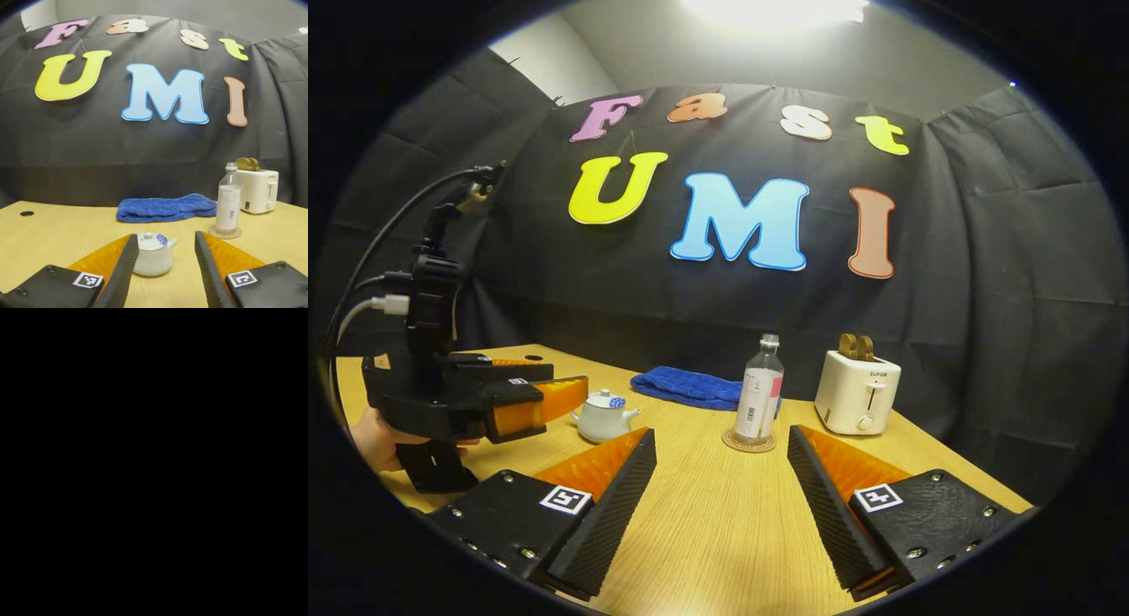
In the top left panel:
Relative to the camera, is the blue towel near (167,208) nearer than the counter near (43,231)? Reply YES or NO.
NO
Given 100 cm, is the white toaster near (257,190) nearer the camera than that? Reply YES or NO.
YES
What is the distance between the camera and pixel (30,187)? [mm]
Its depth is about 546 mm.
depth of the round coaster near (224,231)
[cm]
Somewhere near 33.9 cm.
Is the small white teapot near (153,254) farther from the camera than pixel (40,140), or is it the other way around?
That would be pixel (40,140).
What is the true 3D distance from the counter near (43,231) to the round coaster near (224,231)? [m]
The distance is about 0.484 m.
